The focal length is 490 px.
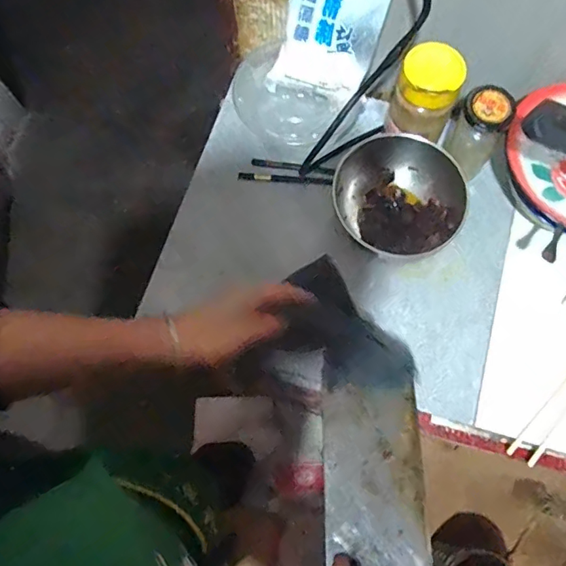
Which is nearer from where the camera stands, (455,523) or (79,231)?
(455,523)

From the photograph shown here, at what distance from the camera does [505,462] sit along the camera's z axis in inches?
44.72

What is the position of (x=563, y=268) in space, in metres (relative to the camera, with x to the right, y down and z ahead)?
(0.333, -0.017, 0.564)

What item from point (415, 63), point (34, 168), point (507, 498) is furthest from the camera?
point (34, 168)

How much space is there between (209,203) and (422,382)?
0.333 m

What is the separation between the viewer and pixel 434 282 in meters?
0.564

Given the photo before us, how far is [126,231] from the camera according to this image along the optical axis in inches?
52.86

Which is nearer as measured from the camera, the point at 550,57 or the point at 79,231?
the point at 550,57

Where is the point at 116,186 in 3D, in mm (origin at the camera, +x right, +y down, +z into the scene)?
(-435, -254, 1339)

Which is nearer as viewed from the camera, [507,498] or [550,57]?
[550,57]

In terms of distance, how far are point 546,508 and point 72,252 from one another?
1358mm

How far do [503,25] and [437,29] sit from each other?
0.217 ft

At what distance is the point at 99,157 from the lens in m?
1.342

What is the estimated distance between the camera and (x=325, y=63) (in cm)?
53.0

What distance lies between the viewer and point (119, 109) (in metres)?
1.191

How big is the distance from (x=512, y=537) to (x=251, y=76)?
1.118m

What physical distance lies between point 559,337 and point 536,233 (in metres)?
0.130

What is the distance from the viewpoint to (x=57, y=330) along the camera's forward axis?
0.380 m

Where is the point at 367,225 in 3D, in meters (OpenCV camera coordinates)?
(0.101, -0.068, 0.580)

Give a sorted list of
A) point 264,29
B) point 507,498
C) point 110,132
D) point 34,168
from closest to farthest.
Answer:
point 264,29, point 507,498, point 110,132, point 34,168

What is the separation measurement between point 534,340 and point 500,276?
8.3 cm

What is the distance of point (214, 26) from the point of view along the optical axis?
658 millimetres

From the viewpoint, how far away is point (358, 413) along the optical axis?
1.513 feet
